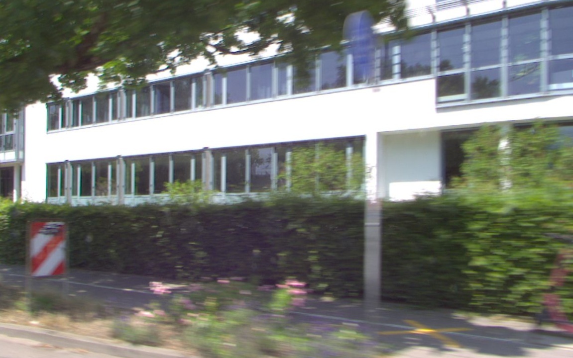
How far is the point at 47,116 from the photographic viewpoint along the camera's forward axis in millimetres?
25344

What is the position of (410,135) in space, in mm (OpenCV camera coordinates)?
(4093, -1378, 16849)

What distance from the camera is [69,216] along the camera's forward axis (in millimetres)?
11863

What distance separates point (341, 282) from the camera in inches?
328

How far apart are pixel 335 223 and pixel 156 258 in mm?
4274

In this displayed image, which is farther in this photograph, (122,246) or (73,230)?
(73,230)

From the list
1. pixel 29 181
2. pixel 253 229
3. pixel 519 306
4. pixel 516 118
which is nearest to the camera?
pixel 519 306

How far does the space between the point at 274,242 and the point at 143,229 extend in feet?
11.0

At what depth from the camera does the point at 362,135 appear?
1675 centimetres

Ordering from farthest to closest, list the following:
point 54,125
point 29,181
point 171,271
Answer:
1. point 54,125
2. point 29,181
3. point 171,271

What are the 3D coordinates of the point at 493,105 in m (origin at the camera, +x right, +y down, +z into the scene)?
(5.96, -2.03, 15.00)

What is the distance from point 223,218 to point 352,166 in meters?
6.06

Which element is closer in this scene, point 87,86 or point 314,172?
point 87,86

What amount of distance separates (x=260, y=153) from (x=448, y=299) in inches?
610

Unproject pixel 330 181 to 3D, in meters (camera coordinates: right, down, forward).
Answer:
(1.30, 0.09, 15.09)

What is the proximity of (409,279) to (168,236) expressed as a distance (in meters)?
5.06

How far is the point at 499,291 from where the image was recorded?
713cm

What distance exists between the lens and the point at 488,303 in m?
7.22

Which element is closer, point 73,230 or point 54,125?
point 73,230

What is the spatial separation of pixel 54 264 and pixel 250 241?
3629 mm

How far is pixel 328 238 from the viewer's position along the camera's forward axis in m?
8.42

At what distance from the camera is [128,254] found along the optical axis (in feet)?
35.7

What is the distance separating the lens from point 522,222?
6.99 m
